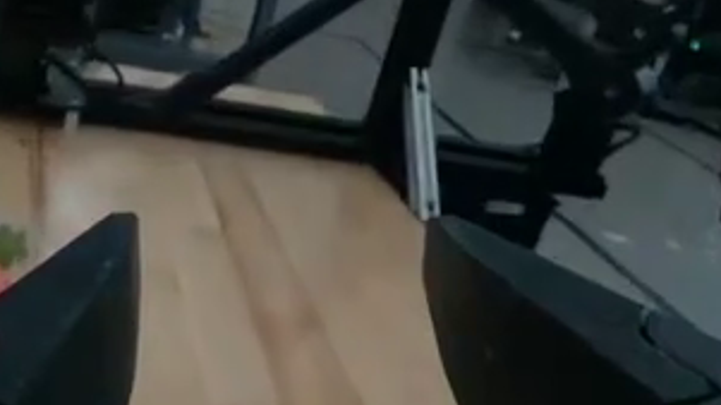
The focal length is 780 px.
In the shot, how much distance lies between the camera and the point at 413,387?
48.6 cm

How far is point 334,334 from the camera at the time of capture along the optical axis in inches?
19.91

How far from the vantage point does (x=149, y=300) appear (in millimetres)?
467

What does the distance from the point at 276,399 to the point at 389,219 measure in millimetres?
286

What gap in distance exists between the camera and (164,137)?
0.695m

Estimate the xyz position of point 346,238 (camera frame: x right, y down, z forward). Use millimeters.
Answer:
(-14, 28, 634)

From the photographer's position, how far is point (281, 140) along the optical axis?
75.1 centimetres

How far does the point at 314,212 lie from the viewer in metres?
0.656

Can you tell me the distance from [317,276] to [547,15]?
1.437 ft

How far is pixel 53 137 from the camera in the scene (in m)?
0.622

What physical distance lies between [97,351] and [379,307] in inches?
18.96

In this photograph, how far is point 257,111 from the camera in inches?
30.41

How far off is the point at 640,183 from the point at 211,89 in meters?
3.765

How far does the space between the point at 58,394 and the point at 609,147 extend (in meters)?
0.864

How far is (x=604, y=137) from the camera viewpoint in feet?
2.849

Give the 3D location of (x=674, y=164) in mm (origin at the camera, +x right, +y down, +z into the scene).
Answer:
(1703, -231, 4681)

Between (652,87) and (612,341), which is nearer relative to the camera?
(612,341)

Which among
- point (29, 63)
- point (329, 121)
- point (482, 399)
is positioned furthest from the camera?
point (329, 121)

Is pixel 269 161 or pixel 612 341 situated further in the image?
pixel 269 161

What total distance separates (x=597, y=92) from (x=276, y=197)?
376 mm

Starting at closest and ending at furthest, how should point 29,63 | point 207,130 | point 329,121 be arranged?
1. point 29,63
2. point 207,130
3. point 329,121

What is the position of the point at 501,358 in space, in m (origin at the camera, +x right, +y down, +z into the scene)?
(0.015, 0.017, 0.091)
